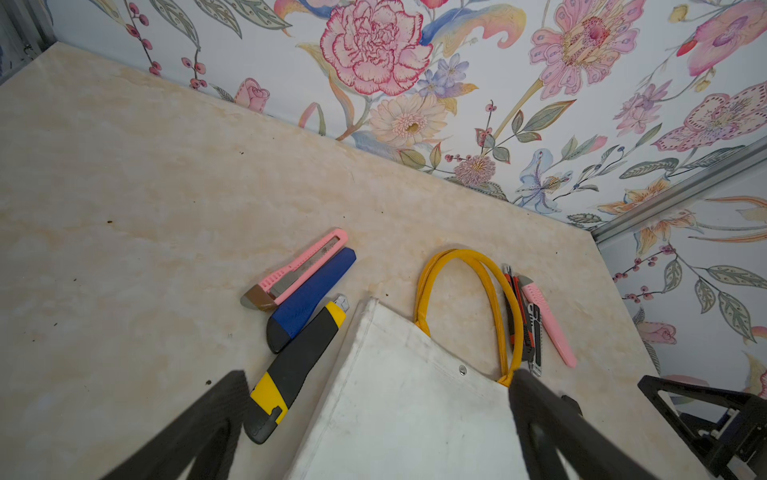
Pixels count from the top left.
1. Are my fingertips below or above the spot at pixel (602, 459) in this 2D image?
In the 2D image, the fingertips are above the spot at pixel (602, 459).
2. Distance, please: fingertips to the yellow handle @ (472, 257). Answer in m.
Close to 0.400 metres.
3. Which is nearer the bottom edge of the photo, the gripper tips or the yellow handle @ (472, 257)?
The gripper tips are closer to the bottom edge than the yellow handle @ (472, 257).
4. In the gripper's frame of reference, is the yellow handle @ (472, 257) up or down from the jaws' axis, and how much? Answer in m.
The gripper should go 0.154 metres down.
